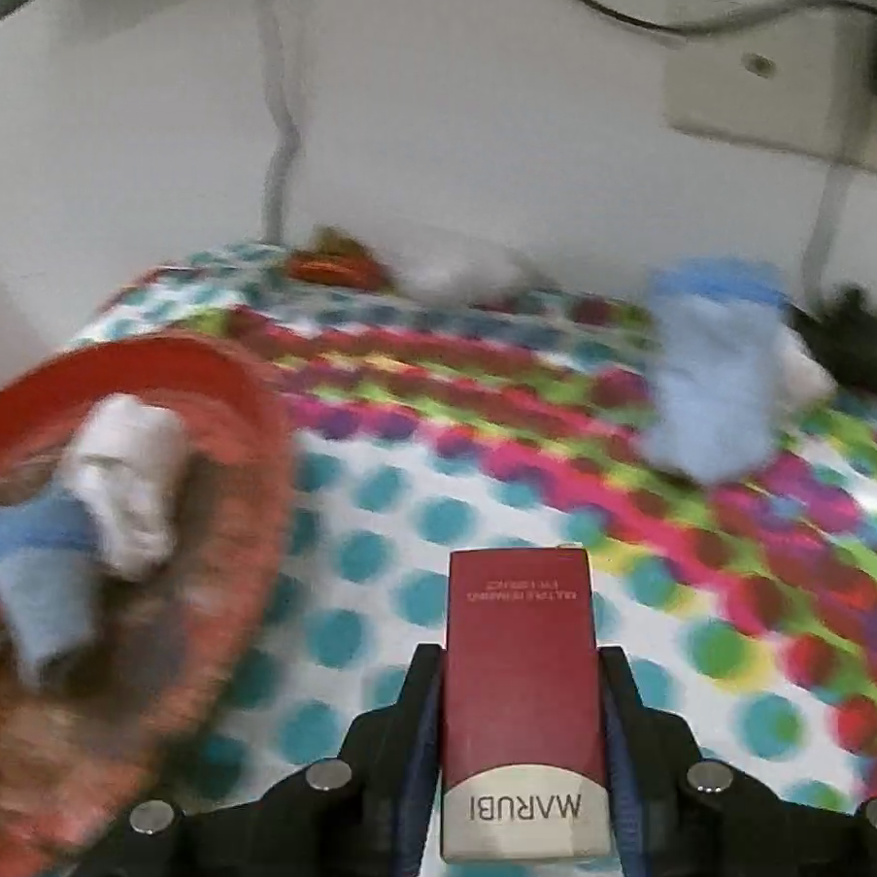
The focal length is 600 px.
> In the image, does the tray near (237, 512) appear up or down from the red MARUBI box near (523, 696)?
up
> Looking at this image, is the red MARUBI box near (523, 696) placed to the right or the left of the tray near (237, 512)?
right
> Thinking about the blue sock near (713, 376), would the red MARUBI box near (523, 696) need to go farther away from the camera or closer to the camera to end up in the same spot?
farther
> Horizontal position check: is the tray near (237, 512) right or left of the socket plate near (820, 114) in the image?
left
> Can you tell me if the red MARUBI box near (523, 696) is too wide for a gripper that opens to 5.2 cm? Return a boolean.
False
> Is the blue sock near (713, 376) sitting left or right of the red MARUBI box near (523, 696) in the photo?
right
